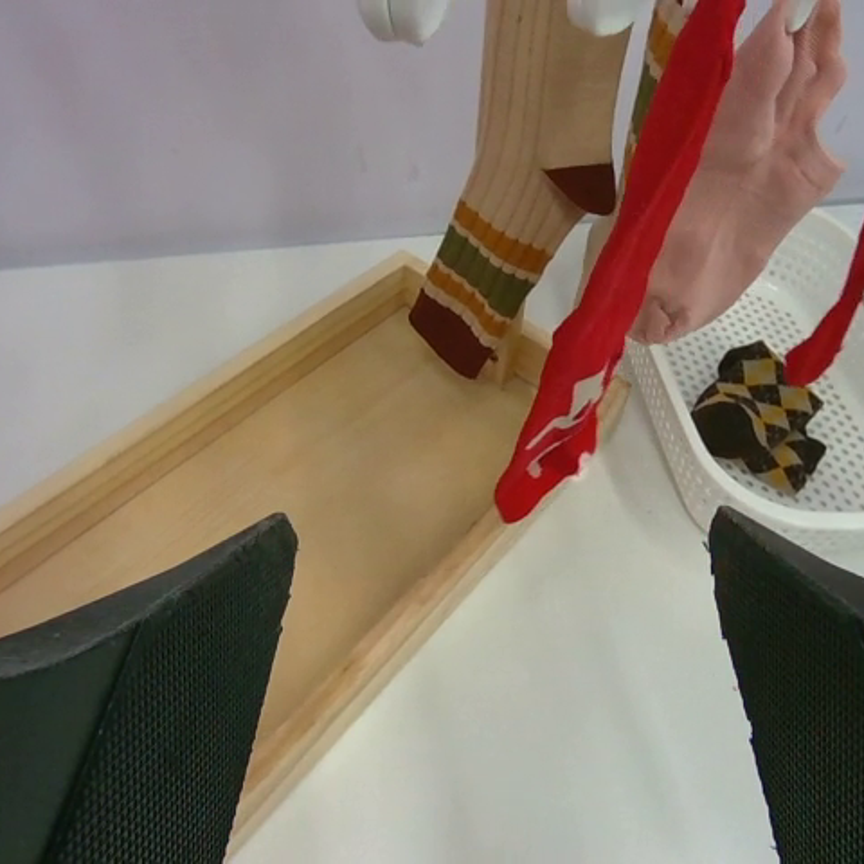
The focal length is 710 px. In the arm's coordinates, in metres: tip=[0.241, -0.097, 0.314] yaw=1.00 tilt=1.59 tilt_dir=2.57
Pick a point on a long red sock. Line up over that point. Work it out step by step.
Long red sock: pixel (560, 427)
Spot straight below the gripper: (443, 836)
Offset right in the image ≈ 0.036 m
Offset up in the image ≈ 0.121 m
Image right, in the arm's axes = (cos(yaw), sin(yaw)) = (cos(1.00), sin(1.00)) = (0.540, 0.841)
Image up, in the arm's axes = (-sin(yaw), cos(yaw)) = (-0.841, 0.540)
Move = offset right × image right + offset up × image up = 0.036 × (0.540, 0.841) + 0.121 × (-0.841, 0.540) = (-0.082, 0.096) m
Target = tip + move = (0.241, -0.097) + (-0.082, 0.096) = (0.159, -0.001) m
Distance to move = √((-0.082)² + 0.096²) = 0.126 m
Already lined up (within 0.02 m)? 0.126 ≥ 0.02, so no
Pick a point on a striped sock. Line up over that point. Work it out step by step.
Striped sock: pixel (540, 171)
Spot straight below the gripper: (443, 836)
Offset right in the image ≈ 0.031 m
Offset up in the image ≈ 0.292 m
Image right, in the arm's axes = (cos(yaw), sin(yaw)) = (cos(1.00), sin(1.00)) = (0.540, 0.841)
Image up, in the arm's axes = (-sin(yaw), cos(yaw)) = (-0.841, 0.540)
Move = offset right × image right + offset up × image up = 0.031 × (0.540, 0.841) + 0.292 × (-0.841, 0.540) = (-0.229, 0.184) m
Target = tip + move = (0.241, -0.097) + (-0.229, 0.184) = (0.012, 0.087) m
Distance to move = √((-0.229)² + 0.184²) = 0.294 m
Already lined up (within 0.02 m)? 0.294 ≥ 0.02, so no
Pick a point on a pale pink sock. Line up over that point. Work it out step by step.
Pale pink sock: pixel (765, 171)
Spot straight below the gripper: (443, 836)
Offset right in the image ≈ 0.109 m
Offset up in the image ≈ 0.183 m
Image right, in the arm's axes = (cos(yaw), sin(yaw)) = (cos(1.00), sin(1.00)) = (0.540, 0.841)
Image up, in the arm's axes = (-sin(yaw), cos(yaw)) = (-0.841, 0.540)
Move = offset right × image right + offset up × image up = 0.109 × (0.540, 0.841) + 0.183 × (-0.841, 0.540) = (-0.095, 0.190) m
Target = tip + move = (0.241, -0.097) + (-0.095, 0.190) = (0.146, 0.093) m
Distance to move = √((-0.095)² + 0.190²) = 0.212 m
Already lined up (within 0.02 m)? 0.212 ≥ 0.02, so no
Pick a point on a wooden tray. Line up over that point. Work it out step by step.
Wooden tray: pixel (337, 423)
Spot straight below the gripper: (443, 836)
Offset right in the image ≈ -0.097 m
Offset up in the image ≈ 0.277 m
Image right, in the arm's axes = (cos(yaw), sin(yaw)) = (cos(1.00), sin(1.00)) = (0.540, 0.841)
Image up, in the arm's axes = (-sin(yaw), cos(yaw)) = (-0.841, 0.540)
Move = offset right × image right + offset up × image up = -0.097 × (0.540, 0.841) + 0.277 × (-0.841, 0.540) = (-0.285, 0.068) m
Target = tip + move = (0.241, -0.097) + (-0.285, 0.068) = (-0.044, -0.029) m
Distance to move = √((-0.285)² + 0.068²) = 0.293 m
Already lined up (within 0.02 m)? 0.293 ≥ 0.02, so no
